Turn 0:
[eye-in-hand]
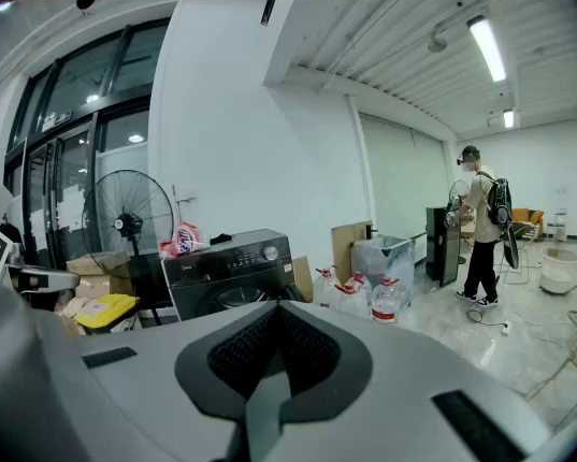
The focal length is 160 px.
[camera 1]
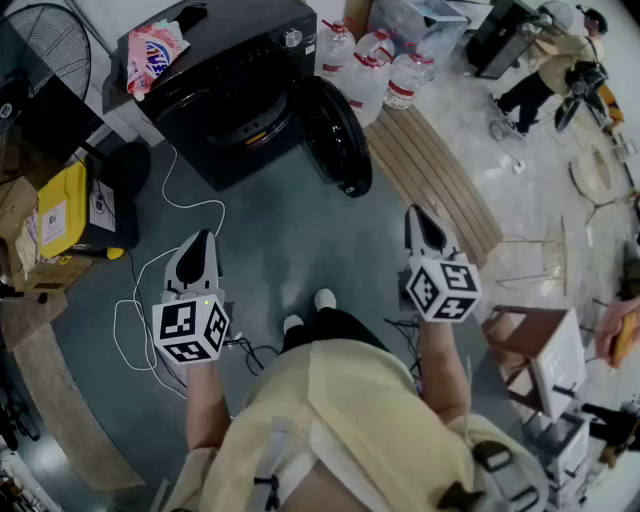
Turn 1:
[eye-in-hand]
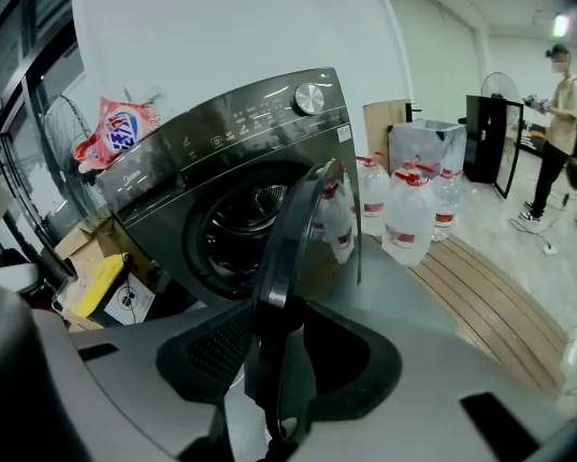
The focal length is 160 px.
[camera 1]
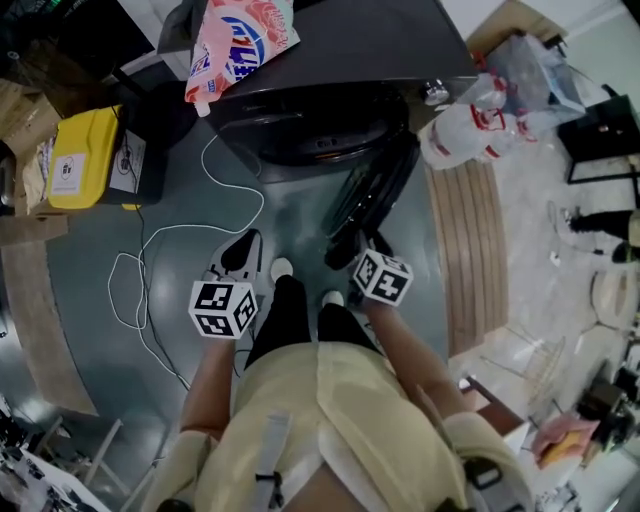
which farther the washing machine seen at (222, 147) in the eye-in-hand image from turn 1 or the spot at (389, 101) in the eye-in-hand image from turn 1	spot at (389, 101) in the eye-in-hand image from turn 1
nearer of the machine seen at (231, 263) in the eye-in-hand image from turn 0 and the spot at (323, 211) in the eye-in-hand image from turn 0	machine seen at (231, 263) in the eye-in-hand image from turn 0
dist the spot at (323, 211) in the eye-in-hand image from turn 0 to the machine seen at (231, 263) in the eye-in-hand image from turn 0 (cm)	126
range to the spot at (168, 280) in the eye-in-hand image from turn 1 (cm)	116
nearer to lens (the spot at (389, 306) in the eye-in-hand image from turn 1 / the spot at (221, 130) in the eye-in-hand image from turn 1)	spot at (221, 130) in the eye-in-hand image from turn 1
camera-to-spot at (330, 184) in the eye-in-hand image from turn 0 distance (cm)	173
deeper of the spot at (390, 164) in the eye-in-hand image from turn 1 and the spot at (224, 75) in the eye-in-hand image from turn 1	spot at (390, 164) in the eye-in-hand image from turn 1
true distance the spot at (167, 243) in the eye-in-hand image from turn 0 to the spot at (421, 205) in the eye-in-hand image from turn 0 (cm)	381
